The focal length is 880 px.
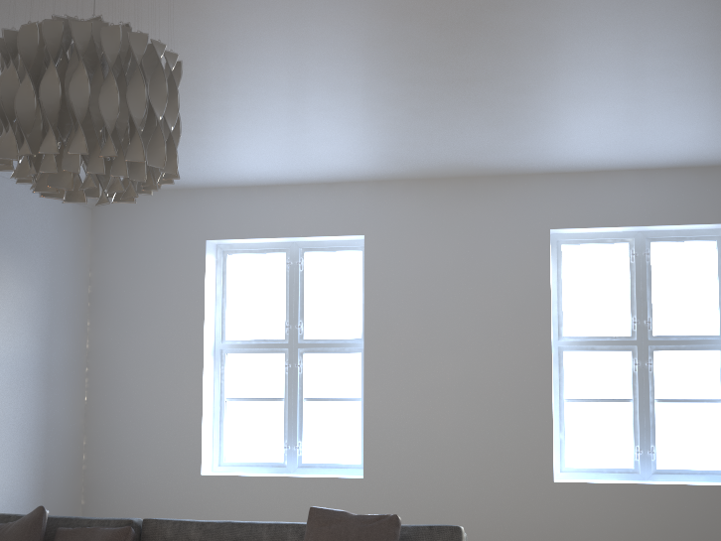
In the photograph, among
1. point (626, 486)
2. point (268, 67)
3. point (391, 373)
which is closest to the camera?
point (268, 67)

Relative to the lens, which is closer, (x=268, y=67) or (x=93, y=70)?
(x=93, y=70)

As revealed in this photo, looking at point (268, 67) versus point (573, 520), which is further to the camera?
point (573, 520)

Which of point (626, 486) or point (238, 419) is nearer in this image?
point (626, 486)

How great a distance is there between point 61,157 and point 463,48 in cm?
242

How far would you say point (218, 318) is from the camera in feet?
22.0

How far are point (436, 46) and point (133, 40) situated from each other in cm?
226

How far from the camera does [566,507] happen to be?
5.74 meters

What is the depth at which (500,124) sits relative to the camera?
4.91 m

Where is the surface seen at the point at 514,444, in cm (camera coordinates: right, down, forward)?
(104, 118, 587)

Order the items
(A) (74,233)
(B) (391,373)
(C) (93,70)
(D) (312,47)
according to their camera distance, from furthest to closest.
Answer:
(A) (74,233), (B) (391,373), (D) (312,47), (C) (93,70)

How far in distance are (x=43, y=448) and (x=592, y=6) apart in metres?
4.70

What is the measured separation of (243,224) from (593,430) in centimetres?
291

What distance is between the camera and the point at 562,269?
6.19 m

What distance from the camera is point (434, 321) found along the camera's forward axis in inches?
241

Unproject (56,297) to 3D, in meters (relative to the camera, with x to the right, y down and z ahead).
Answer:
(-2.15, 0.19, 6.35)

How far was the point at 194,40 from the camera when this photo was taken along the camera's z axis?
149 inches

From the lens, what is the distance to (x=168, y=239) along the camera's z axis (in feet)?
21.9

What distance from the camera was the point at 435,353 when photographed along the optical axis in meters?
6.08

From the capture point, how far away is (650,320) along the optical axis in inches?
235

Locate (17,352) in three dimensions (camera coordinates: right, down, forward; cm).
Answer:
(-225, 54, 590)

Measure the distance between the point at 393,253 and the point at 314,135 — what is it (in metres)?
1.35

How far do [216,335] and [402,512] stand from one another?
194cm
